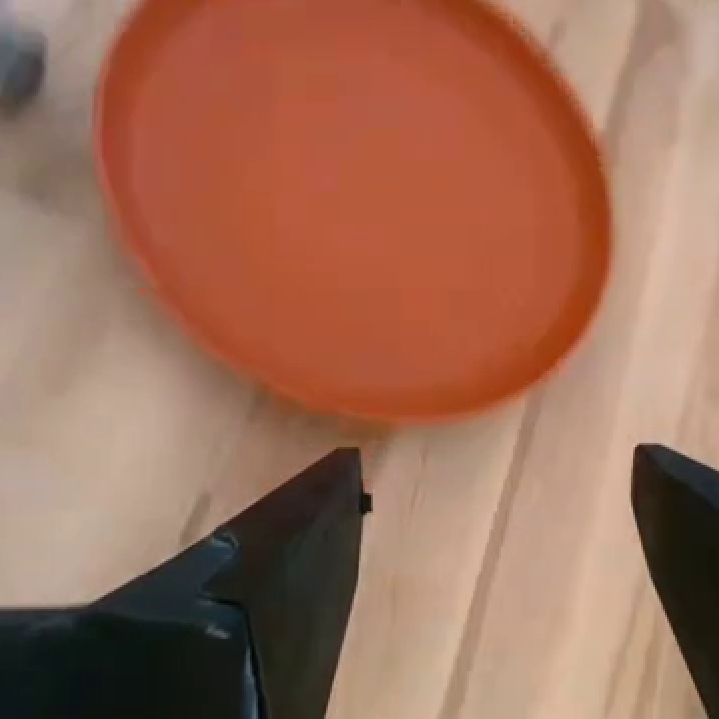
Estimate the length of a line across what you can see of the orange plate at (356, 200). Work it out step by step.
Actual size ≈ 21.0 cm
Opposite edges: (112, 211), (610, 211)
Size in the image = 610 - 112 = 498 px
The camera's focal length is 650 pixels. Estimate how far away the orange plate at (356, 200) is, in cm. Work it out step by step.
Distance from the camera = focal length · actual size / size in the image = 650 · 21.0 / 498 = 27.4 cm
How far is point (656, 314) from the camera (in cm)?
32.4
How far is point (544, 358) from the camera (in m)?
0.28
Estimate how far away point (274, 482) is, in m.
0.23
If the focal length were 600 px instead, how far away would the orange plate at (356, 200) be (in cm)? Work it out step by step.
Distance from the camera = focal length · actual size / size in the image = 600 · 21.0 / 498 = 25.3 cm
